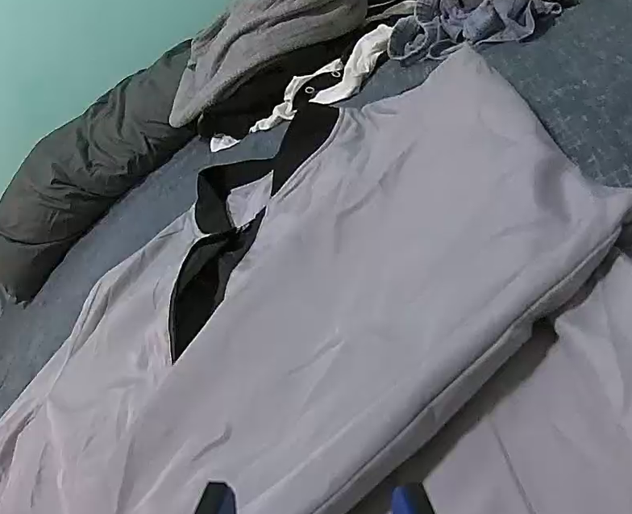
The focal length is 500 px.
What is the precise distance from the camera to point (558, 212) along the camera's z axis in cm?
19.0

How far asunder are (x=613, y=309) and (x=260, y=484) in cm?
15.9

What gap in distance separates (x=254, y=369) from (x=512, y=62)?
32.7 cm

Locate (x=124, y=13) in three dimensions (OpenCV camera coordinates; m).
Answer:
(-0.462, -0.636, 1.074)

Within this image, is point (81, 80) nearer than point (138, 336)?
No

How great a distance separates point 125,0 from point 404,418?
1241mm

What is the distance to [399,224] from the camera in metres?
0.254

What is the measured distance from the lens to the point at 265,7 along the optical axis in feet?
2.125

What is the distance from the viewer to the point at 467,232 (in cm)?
21.4

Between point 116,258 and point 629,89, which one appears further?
point 116,258

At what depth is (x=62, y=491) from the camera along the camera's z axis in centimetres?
29.8

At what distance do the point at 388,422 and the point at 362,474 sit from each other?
0.069ft

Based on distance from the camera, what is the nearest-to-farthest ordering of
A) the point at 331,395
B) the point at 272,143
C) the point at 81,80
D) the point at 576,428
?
1. the point at 576,428
2. the point at 331,395
3. the point at 272,143
4. the point at 81,80

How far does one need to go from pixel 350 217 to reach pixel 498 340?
13.8cm

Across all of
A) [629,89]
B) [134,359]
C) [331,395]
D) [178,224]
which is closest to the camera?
[331,395]

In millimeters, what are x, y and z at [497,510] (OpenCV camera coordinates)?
(60, 78, 136)

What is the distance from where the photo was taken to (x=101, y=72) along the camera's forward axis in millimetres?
1169

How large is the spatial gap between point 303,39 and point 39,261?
2.445 ft

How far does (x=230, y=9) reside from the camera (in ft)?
2.486

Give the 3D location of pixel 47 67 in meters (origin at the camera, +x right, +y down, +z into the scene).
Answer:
(-0.718, -0.562, 1.155)

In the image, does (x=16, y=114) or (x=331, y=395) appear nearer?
(x=331, y=395)

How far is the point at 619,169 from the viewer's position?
0.217 metres

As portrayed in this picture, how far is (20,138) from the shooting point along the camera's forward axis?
128.1 centimetres
